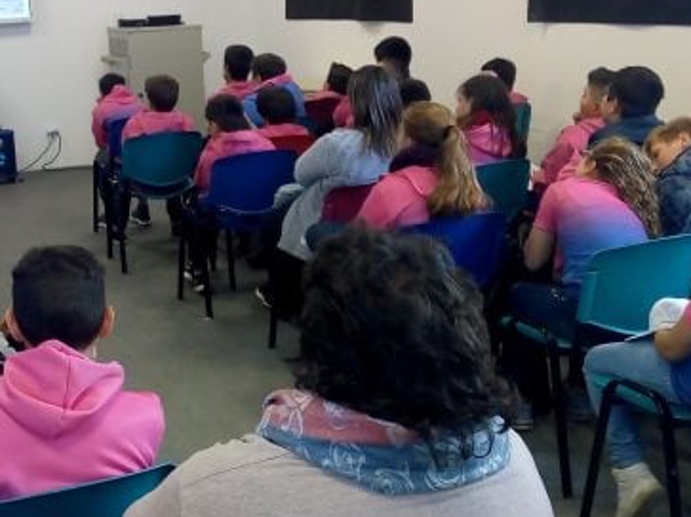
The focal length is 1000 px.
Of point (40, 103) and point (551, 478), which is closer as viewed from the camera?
point (551, 478)

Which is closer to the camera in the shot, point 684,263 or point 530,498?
point 530,498

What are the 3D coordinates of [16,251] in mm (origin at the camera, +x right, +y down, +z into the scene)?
(-2088, -39, 6181)

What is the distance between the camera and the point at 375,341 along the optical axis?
1.21 m

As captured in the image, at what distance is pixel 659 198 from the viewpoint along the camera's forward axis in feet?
11.8

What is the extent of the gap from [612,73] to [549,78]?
3.85ft

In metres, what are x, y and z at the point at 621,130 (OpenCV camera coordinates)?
(1.13, -0.54, 4.35)

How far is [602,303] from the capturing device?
3203 millimetres

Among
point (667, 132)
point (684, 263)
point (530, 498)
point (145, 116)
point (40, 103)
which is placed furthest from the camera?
point (40, 103)

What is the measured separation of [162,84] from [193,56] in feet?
10.1

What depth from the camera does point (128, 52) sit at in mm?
8273

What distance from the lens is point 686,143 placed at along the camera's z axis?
387cm

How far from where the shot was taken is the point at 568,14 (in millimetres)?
5934

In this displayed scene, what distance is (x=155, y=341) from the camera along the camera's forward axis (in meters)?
4.62

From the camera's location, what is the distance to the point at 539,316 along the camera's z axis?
3.50 m

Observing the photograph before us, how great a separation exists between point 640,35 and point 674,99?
0.41m

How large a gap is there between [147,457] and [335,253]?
2.49 feet

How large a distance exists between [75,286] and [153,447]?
342 mm

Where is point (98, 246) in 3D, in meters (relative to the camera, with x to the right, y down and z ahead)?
(-1.58, -0.08, 6.27)

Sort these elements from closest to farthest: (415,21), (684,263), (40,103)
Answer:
(684,263) → (415,21) → (40,103)

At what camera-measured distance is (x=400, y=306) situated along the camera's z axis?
1.22 metres

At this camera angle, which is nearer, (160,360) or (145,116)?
(160,360)

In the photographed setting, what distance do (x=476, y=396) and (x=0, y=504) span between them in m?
0.86
